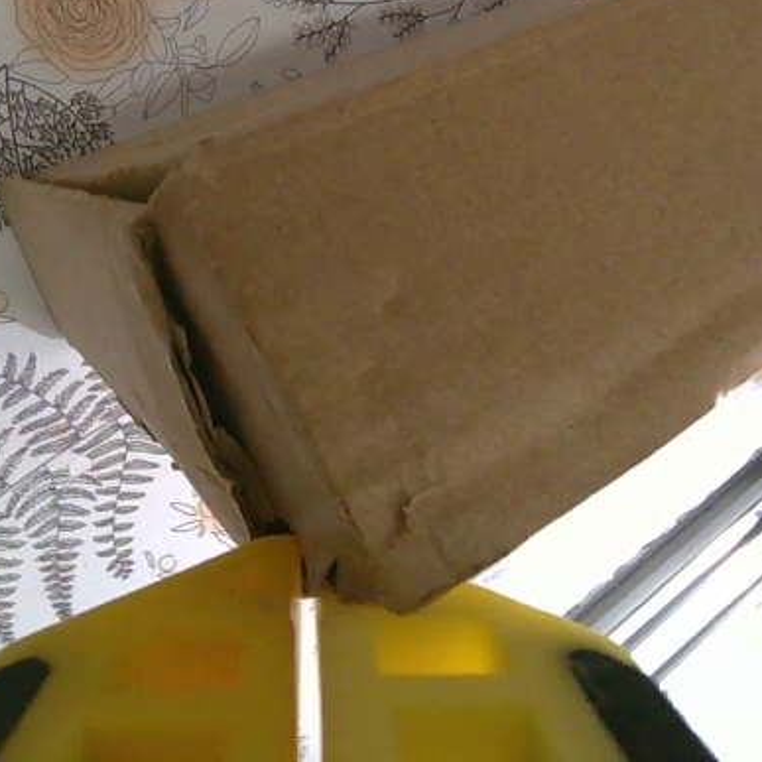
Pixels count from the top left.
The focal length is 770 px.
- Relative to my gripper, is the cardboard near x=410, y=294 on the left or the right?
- Right.
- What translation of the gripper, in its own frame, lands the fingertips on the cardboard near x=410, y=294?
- 0.4 inches right; 1.3 inches up; 0.3 inches forward.
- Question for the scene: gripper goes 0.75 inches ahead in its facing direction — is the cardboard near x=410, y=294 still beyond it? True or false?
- False.
